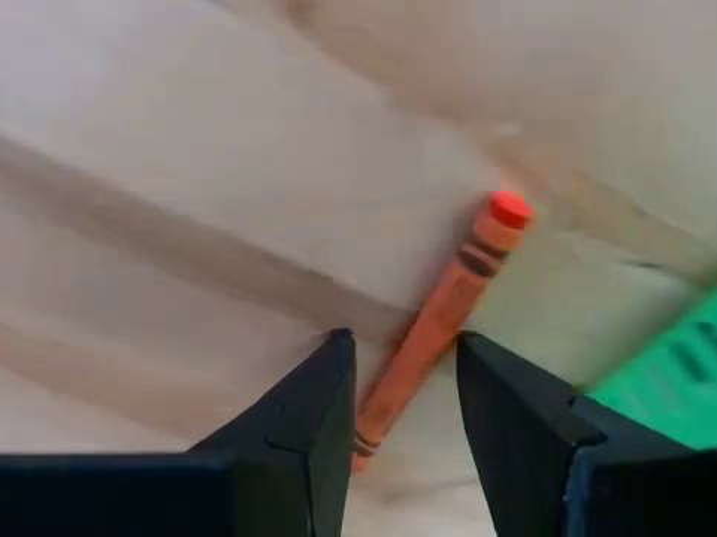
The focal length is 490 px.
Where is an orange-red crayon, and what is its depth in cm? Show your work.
Location: (433, 328)
Opposite edges: (415, 320), (452, 344)
Size in the image = sqrt((452 - 415)^2 + (344 - 320)^2) = 44 px
Physical size ≈ 1.0 cm
Distance = focal length * physical size / size in the image = 490 * 1.0 / 44 = 11.1 cm
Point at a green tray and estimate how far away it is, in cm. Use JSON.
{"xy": [716, 358], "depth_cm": 9.6}
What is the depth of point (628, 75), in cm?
7.9
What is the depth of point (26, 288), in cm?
9.8
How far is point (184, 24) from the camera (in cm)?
7.1
